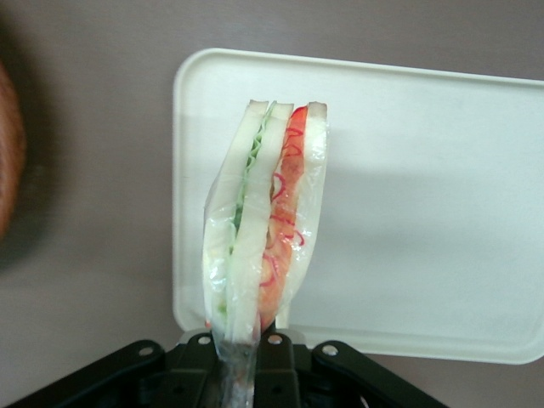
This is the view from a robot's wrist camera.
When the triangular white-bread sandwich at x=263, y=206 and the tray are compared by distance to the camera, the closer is the triangular white-bread sandwich.
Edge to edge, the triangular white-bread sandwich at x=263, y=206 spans 0.048 m.
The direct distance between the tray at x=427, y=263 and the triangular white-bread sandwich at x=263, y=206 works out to 0.235 m.
